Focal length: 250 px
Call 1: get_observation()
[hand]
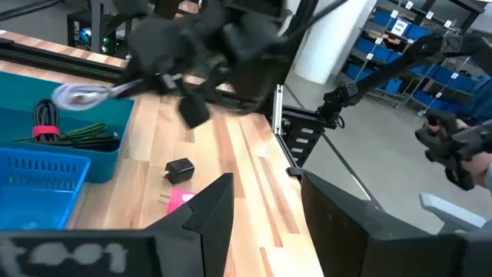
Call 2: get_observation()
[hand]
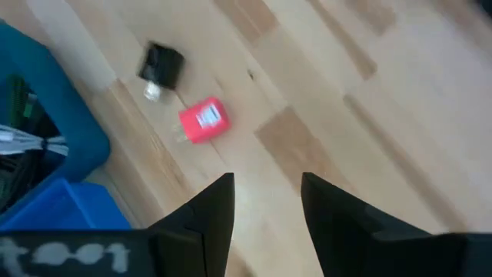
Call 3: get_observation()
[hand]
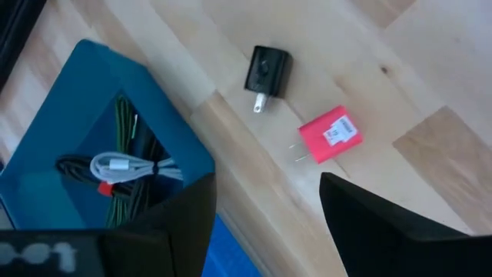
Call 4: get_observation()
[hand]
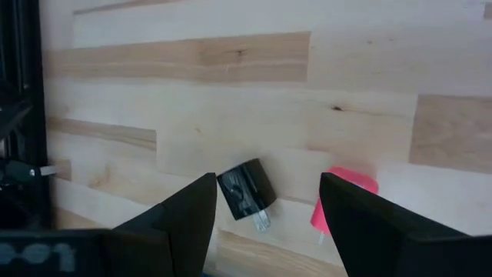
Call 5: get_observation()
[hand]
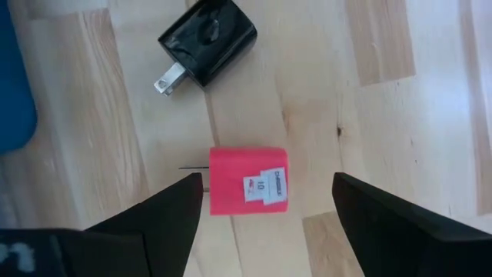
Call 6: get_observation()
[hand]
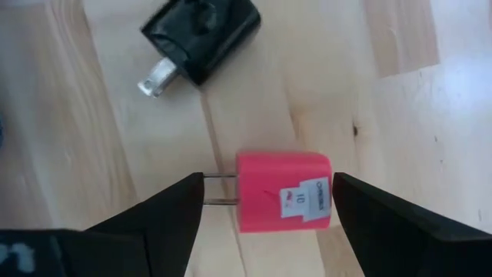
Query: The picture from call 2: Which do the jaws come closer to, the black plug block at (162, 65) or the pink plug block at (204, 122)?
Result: The pink plug block.
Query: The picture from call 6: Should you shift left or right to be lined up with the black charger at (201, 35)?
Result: Left.
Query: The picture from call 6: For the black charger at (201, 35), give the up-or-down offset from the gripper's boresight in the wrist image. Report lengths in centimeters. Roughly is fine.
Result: 6 centimeters up.
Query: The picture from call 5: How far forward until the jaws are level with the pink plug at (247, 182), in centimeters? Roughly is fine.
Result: 1 centimeter.
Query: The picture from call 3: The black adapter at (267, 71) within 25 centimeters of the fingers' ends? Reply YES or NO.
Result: YES.
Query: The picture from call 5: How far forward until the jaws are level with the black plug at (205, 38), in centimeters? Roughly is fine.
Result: 3 centimeters.
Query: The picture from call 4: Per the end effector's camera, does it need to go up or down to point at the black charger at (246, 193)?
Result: Down.
